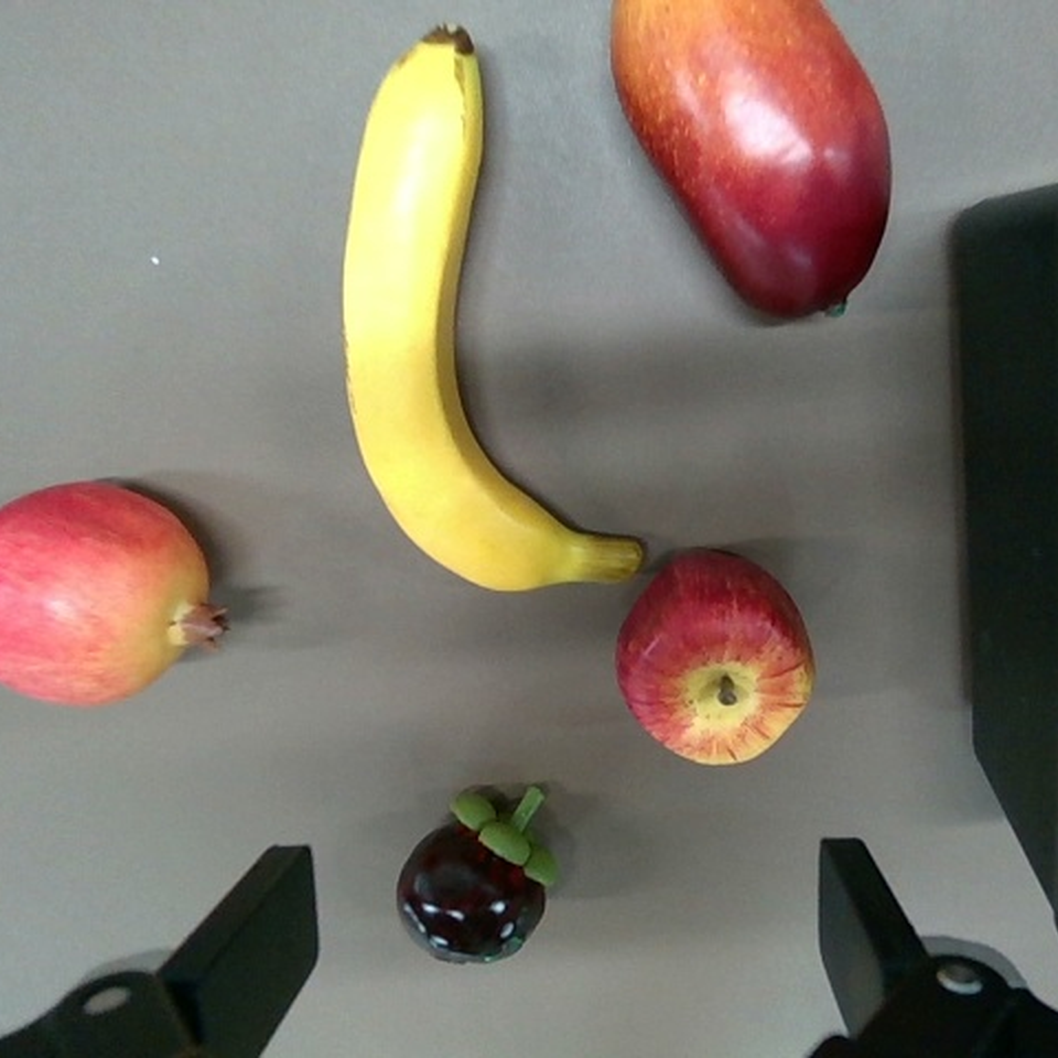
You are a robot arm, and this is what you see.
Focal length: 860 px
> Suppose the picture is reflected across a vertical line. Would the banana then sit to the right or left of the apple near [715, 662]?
right
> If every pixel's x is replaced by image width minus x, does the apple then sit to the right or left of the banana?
left
